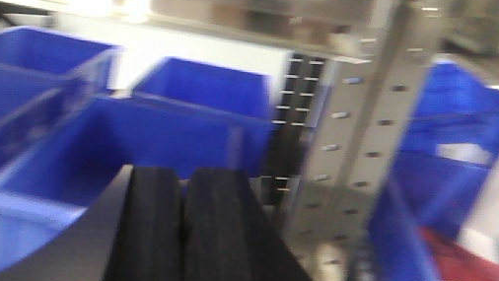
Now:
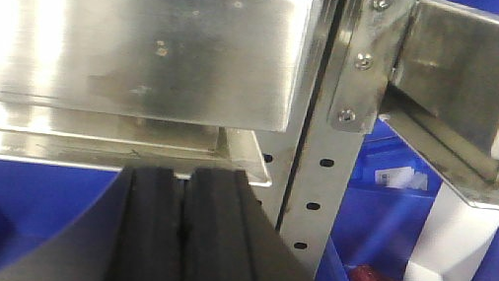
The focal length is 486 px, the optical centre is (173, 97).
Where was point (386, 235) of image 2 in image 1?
[446, 201]
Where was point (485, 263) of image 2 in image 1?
out of view
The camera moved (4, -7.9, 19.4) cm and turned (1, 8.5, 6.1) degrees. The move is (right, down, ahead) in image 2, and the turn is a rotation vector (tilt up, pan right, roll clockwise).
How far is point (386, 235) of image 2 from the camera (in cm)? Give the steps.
In image 1: (446, 201)
Lens distortion: small
With the camera's turn undone = (446, 201) rotated by (-1, -8.5, -6.1) degrees = (368, 178)
Shift in y = 178 − 235 = -57 px
Pixels from centre = 178 − 97 = 81 px
Depth = (focal length × move down − pixels from centre × move ahead) / shift = (486 × (-7.9) − 81 × 19.4) / (-57) = (-3839.4 − 1571.4) / (-57) = -5410.8 / (-57) = 94.9 cm
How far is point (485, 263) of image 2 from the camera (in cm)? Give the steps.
In image 1: out of view, so can't triangulate
Estimated depth ≈ 91.0 cm
